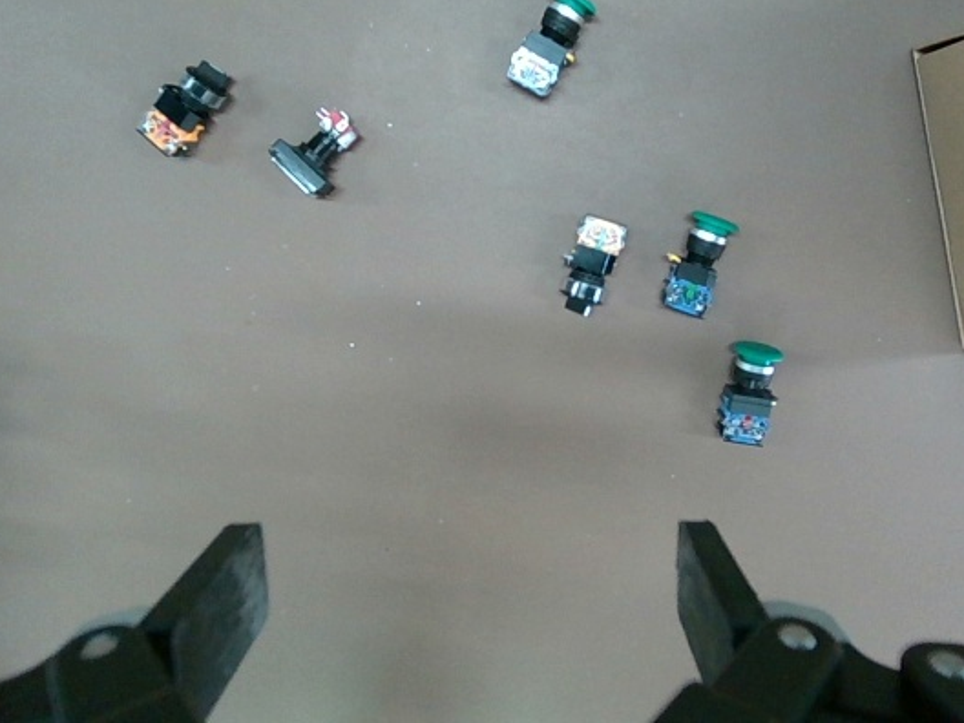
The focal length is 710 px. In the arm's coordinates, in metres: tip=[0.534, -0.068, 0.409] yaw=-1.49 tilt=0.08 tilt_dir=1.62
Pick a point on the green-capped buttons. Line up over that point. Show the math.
Green-capped buttons: at (698, 263)
Where the gripper would land: (540, 301)
Gap right in the picture: about 0.125 m
Gap up in the picture: about 0.032 m
Picture right, in the arm's axes = (cos(yaw), sin(yaw)) = (cos(-1.49), sin(-1.49)) = (0.081, -0.997)
Picture up, in the arm's axes = (-sin(yaw), cos(yaw)) = (0.997, 0.081)
Move = gap right * picture right + gap up * picture up = 0.125 * (0.081, -0.997) + 0.032 * (0.997, 0.081) = (0.042, -0.122) m
New position = tip + move = (0.534, -0.068) + (0.042, -0.122) = (0.576, -0.190) m
Length of the move = sqrt(0.042^2 + (-0.122)^2) = 0.129 m
Lined up before the move (within 0.02 m)? 0.129 >= 0.02, so no
